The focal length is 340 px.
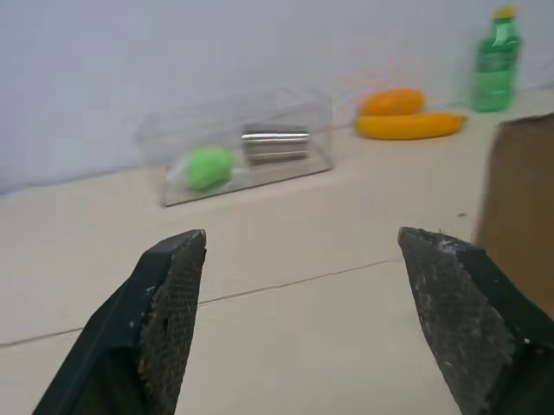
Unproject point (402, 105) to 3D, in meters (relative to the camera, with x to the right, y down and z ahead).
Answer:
(0.216, -0.179, 0.581)

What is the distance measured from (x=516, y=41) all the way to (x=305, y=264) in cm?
53.2

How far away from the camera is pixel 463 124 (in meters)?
0.556

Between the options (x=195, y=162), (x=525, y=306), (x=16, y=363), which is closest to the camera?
(x=525, y=306)

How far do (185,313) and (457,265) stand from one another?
2.45 inches

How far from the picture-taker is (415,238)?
0.091 meters

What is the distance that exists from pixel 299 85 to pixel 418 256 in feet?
1.790

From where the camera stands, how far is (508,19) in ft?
1.728

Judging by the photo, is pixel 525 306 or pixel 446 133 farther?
pixel 446 133

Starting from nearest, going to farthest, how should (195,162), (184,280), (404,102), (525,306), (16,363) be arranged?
1. (525,306)
2. (184,280)
3. (16,363)
4. (195,162)
5. (404,102)

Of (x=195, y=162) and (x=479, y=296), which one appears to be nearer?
(x=479, y=296)

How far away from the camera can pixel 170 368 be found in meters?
0.070

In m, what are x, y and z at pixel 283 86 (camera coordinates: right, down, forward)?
(0.011, -0.213, 0.582)

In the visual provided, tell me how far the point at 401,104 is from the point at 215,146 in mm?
331

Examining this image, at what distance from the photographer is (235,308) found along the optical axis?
0.255 m

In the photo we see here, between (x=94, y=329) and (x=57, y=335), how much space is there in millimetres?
249

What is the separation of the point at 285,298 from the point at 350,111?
0.458 metres

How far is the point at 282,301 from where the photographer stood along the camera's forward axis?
0.255 m

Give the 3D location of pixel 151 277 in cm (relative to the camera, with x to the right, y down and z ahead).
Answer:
(-2.5, 1.4, 6.9)

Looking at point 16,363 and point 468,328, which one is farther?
point 16,363

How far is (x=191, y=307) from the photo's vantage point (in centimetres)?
8.8

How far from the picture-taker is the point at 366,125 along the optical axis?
0.556 metres

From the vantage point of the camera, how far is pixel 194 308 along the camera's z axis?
0.298 ft
